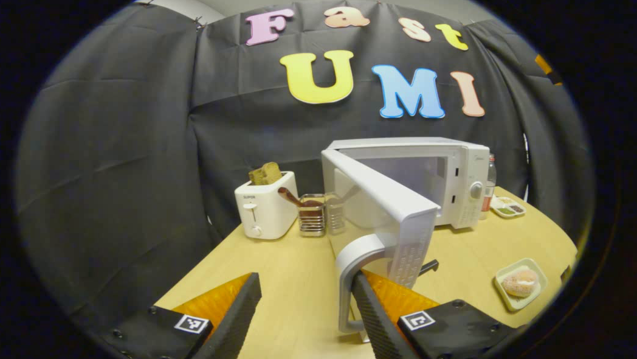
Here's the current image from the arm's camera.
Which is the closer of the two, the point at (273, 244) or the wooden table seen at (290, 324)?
wooden table seen at (290, 324)

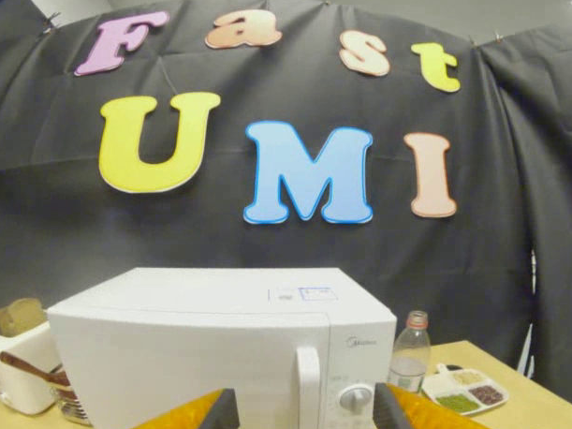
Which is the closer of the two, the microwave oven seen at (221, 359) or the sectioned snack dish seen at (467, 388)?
microwave oven

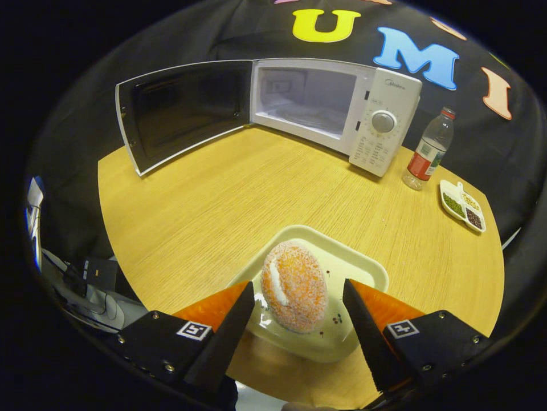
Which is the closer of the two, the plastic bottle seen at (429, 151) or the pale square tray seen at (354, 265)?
pale square tray

